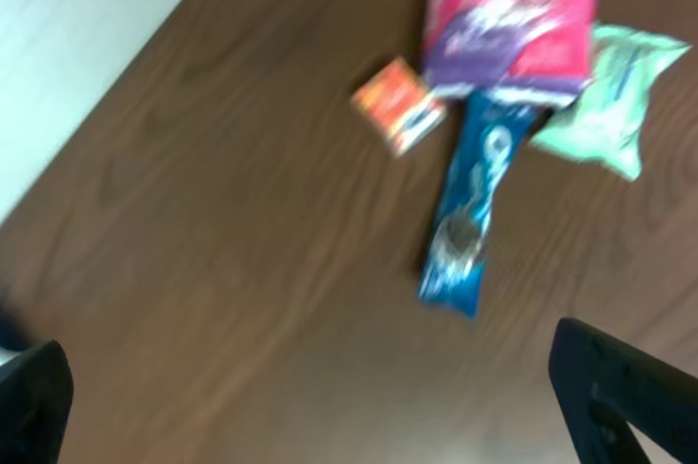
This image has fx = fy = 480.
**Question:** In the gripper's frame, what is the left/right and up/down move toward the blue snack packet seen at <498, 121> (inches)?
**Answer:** 7.0 inches to the right, then 1.7 inches down.

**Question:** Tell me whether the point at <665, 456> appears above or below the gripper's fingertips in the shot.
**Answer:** Below.

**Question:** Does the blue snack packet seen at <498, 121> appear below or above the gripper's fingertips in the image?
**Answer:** Above.

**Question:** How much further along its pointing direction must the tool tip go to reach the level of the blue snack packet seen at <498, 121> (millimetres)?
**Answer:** 342 millimetres.

